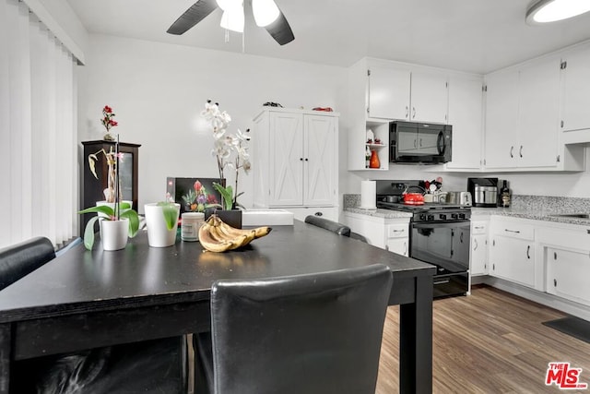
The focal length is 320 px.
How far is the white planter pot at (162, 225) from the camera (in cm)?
126.1
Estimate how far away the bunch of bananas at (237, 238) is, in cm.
128.0
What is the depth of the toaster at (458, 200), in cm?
403.1
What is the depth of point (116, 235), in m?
1.178
